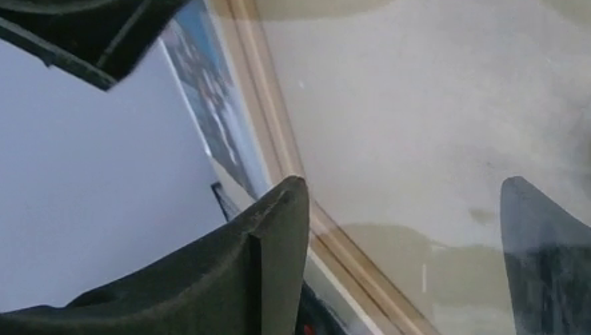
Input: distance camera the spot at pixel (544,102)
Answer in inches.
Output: The camera sees the spot at pixel (544,102) at a depth of 5.5 in.
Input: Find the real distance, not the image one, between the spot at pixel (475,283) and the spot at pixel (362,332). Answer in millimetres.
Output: Measured in 3D, the distance from the spot at pixel (475,283) to the spot at pixel (362,332) is 231 mm.
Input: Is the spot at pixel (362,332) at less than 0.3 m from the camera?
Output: No.
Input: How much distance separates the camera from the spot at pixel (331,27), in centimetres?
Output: Looking through the camera, the spot at pixel (331,27) is about 24.2 cm away.
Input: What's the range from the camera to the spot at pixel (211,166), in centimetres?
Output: The spot at pixel (211,166) has a depth from the camera of 85.3 cm.
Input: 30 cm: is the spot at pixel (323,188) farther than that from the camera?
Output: Yes.
